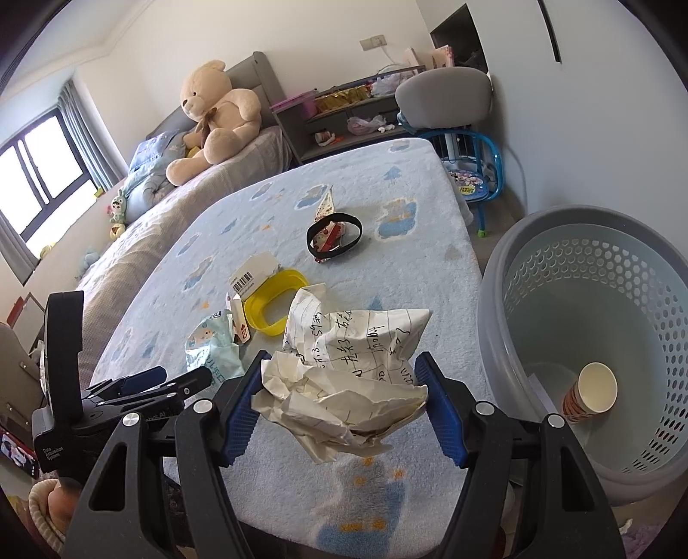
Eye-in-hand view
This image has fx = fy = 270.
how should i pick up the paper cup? grip it gently so it doesn't crush
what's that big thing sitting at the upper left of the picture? it's a large tan teddy bear.
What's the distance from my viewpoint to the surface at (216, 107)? 127 cm.
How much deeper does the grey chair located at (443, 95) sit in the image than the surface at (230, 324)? 41 cm.
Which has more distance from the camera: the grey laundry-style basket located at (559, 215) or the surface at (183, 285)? The surface at (183, 285).
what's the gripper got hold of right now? it's holding a crumpled piece of paper with handwriting on it.
